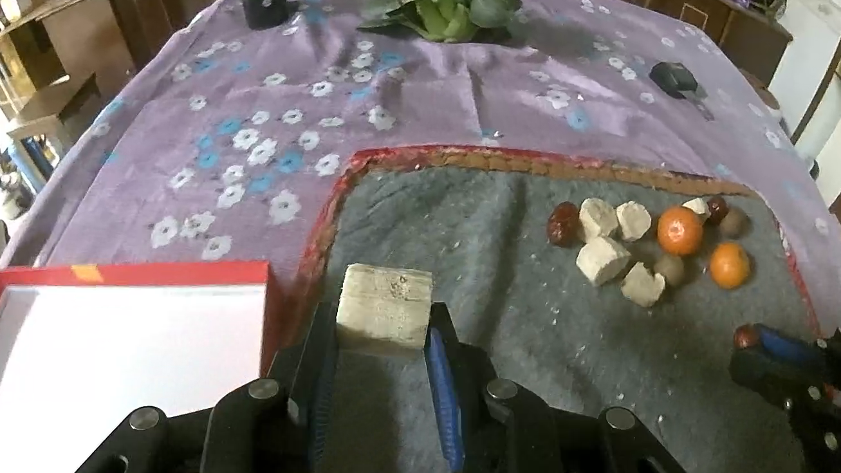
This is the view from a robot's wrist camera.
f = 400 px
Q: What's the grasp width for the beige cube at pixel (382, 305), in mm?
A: 25
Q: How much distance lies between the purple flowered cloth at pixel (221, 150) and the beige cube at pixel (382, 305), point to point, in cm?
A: 24.6
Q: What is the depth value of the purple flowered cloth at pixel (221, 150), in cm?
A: 30.1
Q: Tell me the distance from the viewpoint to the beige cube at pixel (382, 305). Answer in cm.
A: 10.8
